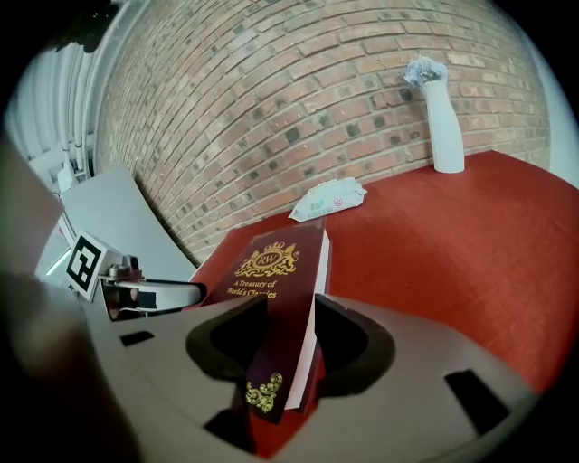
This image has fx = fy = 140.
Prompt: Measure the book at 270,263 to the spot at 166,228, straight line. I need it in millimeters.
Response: 1145

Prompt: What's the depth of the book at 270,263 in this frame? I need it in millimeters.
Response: 146

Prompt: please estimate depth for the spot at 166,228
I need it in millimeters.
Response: 841

